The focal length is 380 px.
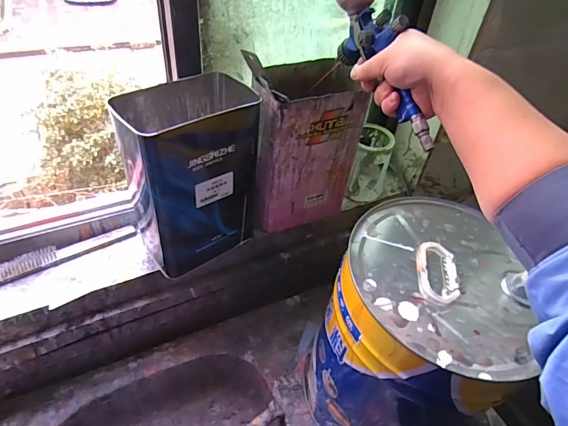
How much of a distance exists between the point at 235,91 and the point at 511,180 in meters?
0.383

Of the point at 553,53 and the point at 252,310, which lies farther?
the point at 553,53

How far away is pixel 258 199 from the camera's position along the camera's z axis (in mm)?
628

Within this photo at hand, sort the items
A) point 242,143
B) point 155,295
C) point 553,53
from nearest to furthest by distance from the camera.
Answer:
point 242,143
point 155,295
point 553,53

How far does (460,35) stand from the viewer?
2.064ft

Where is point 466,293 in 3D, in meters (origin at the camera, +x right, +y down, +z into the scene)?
(0.209, 0.092, 0.440)

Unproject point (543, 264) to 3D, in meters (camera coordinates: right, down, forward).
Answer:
(0.201, 0.040, 0.297)

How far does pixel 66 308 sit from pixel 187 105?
34.0 cm

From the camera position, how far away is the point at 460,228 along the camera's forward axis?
20.23 inches

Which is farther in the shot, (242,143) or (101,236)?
(101,236)

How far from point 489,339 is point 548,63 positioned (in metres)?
1.266

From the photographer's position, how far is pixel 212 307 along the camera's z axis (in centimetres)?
70.2

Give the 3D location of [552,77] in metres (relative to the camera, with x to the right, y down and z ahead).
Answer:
(0.895, -0.453, 1.280)

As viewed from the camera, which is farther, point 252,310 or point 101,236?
point 252,310

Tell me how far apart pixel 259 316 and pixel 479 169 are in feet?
1.728

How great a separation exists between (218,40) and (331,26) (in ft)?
0.640

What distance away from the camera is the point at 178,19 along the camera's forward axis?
48.6 cm

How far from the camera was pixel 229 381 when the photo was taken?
2.458 ft

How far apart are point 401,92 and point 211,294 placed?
1.525 feet

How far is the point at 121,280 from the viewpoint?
58.3 cm

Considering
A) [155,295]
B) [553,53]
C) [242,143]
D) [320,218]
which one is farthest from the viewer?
[553,53]

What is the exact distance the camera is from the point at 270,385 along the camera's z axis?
0.669 m

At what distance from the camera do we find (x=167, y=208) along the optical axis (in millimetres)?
499
